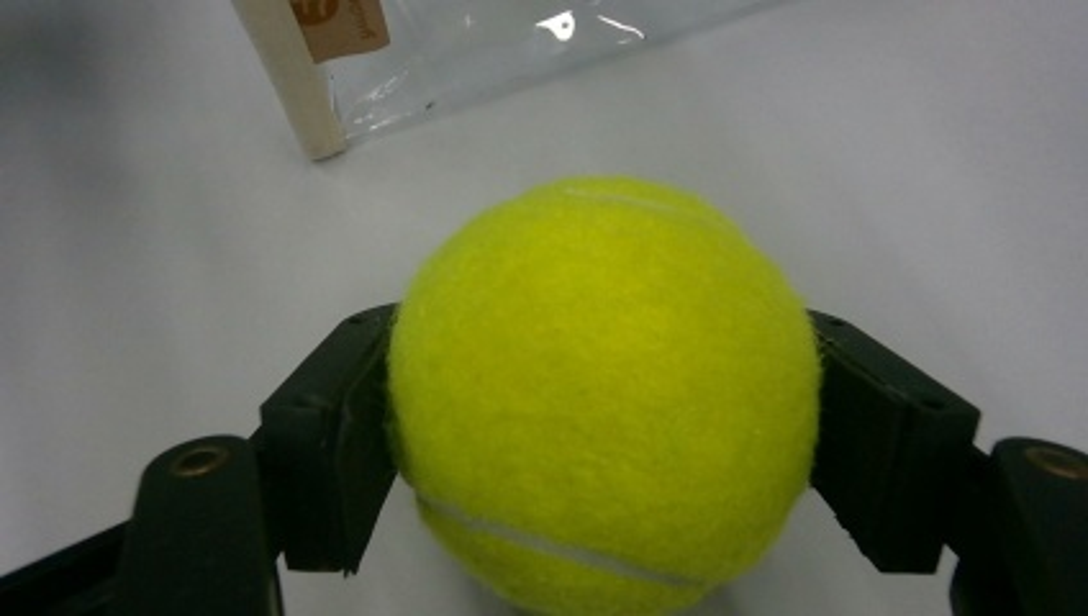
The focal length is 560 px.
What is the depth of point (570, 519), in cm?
6.6
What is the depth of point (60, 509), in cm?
12.1
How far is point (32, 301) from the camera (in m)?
0.139
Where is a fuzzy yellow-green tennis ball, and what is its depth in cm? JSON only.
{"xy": [606, 365], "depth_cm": 6.2}
